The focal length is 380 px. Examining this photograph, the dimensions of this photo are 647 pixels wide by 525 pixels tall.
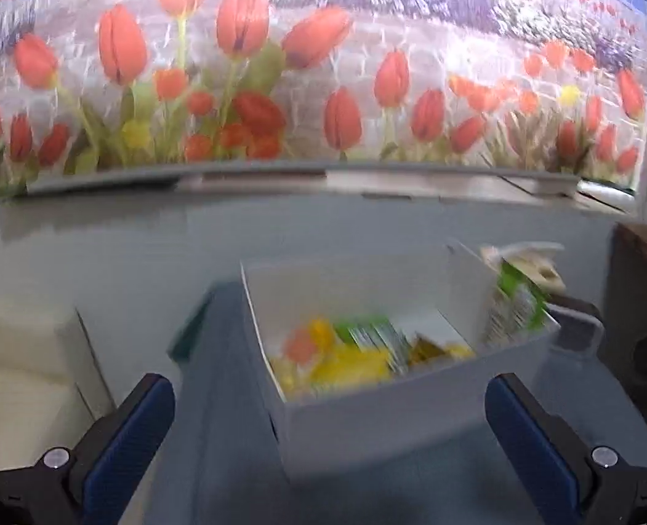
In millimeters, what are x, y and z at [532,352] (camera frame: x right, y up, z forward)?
(205, -88, 324)

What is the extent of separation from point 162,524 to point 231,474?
84mm

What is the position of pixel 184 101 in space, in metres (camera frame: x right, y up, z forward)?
(-0.214, 0.248, 0.516)

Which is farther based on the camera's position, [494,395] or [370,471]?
[370,471]

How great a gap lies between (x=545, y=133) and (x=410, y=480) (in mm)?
649

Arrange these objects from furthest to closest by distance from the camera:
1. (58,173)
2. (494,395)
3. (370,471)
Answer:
(58,173), (370,471), (494,395)

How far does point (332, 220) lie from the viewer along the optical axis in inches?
25.80

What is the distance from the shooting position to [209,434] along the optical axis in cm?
34.2

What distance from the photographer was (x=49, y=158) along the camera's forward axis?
0.510m

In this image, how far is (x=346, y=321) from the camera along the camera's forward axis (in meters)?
0.492

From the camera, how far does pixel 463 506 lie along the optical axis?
0.896 feet

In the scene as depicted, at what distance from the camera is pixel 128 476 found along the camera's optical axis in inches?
2.91

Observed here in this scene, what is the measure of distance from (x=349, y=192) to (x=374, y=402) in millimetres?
427

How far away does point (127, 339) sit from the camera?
76.1 cm

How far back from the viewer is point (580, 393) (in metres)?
0.385

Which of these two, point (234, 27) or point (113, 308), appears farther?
point (113, 308)

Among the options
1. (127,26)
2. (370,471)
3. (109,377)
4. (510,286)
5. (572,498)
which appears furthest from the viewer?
(109,377)

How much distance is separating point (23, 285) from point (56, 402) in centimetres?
28.4

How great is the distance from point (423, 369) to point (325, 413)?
0.266 feet

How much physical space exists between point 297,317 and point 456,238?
0.372m

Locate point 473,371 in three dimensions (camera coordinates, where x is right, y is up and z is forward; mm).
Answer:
(129, -94, 300)

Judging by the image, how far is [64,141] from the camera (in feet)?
1.661
